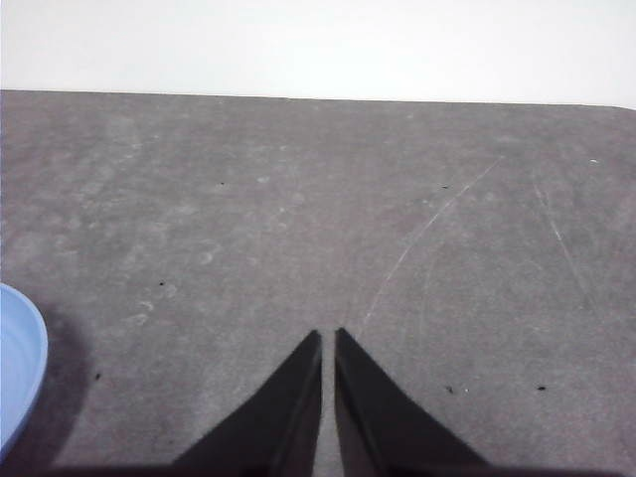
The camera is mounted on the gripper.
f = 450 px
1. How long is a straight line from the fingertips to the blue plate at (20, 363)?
0.211 meters
